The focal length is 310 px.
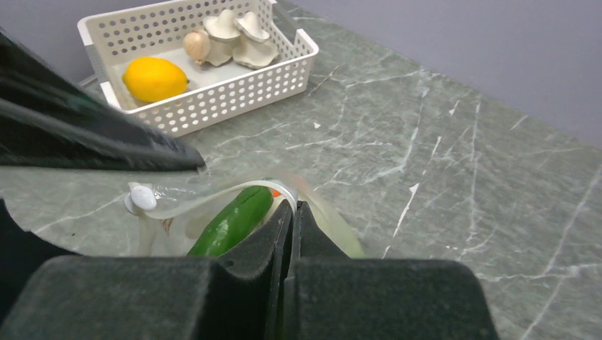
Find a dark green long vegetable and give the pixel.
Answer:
(233, 222)

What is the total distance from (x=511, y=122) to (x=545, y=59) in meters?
0.112

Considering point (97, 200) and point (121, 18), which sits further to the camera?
point (121, 18)

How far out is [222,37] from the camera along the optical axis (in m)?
0.494

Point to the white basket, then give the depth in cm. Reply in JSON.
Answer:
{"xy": [235, 88], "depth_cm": 42.8}

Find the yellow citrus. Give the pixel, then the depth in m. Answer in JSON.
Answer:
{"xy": [155, 79], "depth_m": 0.431}

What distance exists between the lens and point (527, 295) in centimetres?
38.4

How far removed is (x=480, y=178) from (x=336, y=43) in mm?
368

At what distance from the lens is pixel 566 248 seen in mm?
427

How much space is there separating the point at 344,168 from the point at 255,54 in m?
0.259

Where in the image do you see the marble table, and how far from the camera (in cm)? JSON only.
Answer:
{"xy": [440, 163], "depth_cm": 48.2}

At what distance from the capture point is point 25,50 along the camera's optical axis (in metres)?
0.114

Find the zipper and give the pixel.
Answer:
(144,197)

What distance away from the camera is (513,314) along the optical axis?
36.9 cm

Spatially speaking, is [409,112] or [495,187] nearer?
[495,187]

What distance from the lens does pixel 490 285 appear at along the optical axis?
15.18 inches

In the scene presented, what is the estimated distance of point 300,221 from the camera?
11.3cm

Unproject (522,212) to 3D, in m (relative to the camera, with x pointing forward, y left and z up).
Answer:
(0.452, -0.319, -0.065)

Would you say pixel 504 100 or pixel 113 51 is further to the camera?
pixel 504 100

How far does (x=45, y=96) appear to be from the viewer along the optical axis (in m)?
0.108

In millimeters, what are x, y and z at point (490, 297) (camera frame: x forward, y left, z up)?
(377, -228, -160)

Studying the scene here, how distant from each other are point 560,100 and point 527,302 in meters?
0.362
